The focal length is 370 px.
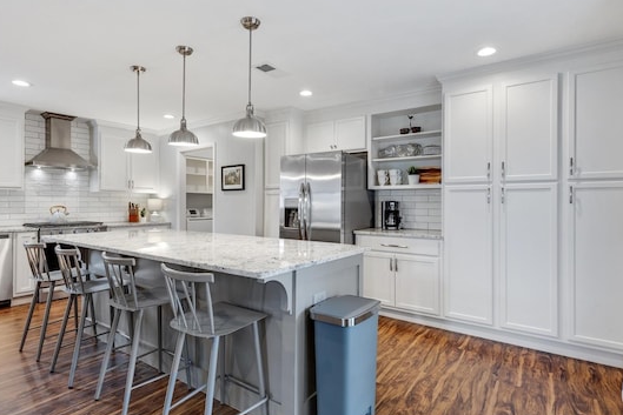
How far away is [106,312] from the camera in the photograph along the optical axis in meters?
3.30

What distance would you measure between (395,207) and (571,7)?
2495 mm

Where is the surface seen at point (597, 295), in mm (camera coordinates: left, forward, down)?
(-2204, 2929, 681)

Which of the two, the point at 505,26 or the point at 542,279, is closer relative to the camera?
the point at 505,26

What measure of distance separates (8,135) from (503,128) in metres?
5.58

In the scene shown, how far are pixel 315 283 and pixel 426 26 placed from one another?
1.96 meters

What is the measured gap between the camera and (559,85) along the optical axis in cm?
310

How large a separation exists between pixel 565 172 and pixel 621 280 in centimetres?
90

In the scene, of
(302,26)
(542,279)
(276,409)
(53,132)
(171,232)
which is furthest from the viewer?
(53,132)

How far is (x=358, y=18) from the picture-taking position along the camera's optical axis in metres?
2.54

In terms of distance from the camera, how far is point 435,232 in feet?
13.2

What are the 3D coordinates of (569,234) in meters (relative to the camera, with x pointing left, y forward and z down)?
(-2.05, 3.03, 0.22)

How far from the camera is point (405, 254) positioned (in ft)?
12.6

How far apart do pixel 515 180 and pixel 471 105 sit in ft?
2.61

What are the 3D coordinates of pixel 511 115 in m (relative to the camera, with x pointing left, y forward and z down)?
(-1.73, 3.28, -0.79)

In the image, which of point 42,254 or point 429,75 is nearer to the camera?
point 42,254

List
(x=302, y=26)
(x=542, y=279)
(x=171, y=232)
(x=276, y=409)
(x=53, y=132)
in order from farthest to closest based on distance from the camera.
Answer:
1. (x=53, y=132)
2. (x=171, y=232)
3. (x=542, y=279)
4. (x=302, y=26)
5. (x=276, y=409)

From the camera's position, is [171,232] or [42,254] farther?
[171,232]

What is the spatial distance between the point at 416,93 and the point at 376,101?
0.47m

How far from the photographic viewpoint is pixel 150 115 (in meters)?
5.19

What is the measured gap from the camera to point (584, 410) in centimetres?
228

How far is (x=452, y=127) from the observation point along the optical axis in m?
3.58

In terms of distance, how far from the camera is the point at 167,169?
20.2 ft
